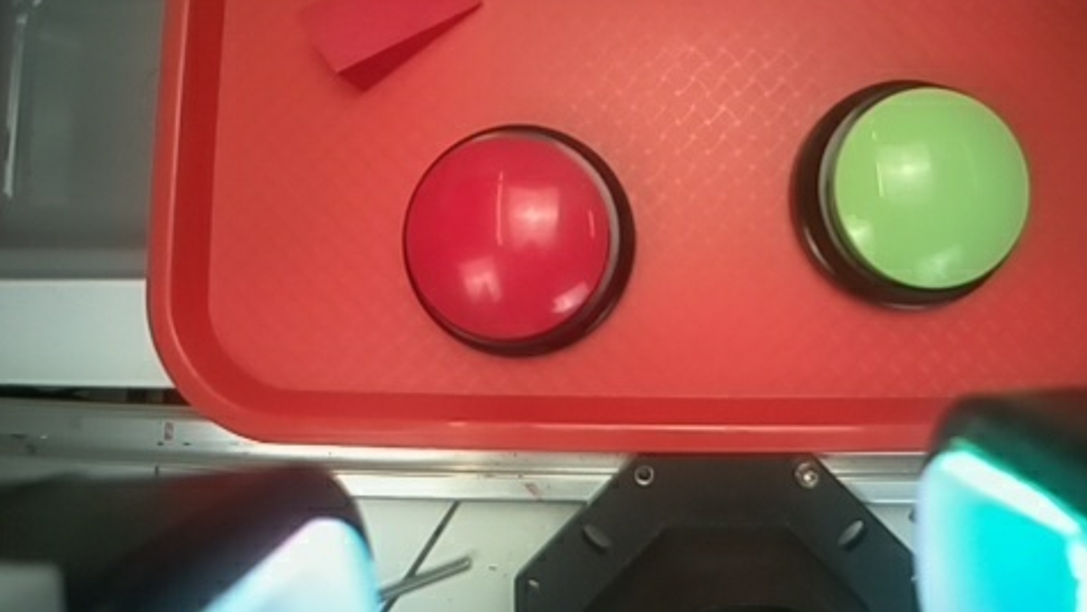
The estimated width of the red button at (x=514, y=231) is 83 millimeters.
Going straight from the red button at (x=514, y=231) to the tray at (x=693, y=391) covers 92 millimeters.
The distance between the lens and the cube at (x=389, y=14) is 294 millimeters.
